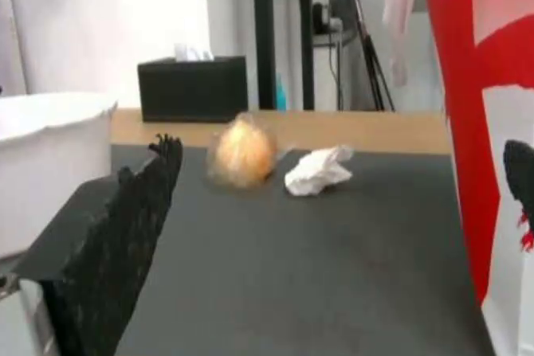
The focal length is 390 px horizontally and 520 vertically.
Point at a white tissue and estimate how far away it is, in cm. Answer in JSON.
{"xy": [318, 170], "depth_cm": 46.2}
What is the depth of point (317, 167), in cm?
46.7
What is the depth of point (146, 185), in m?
0.10
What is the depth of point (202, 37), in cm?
90.2
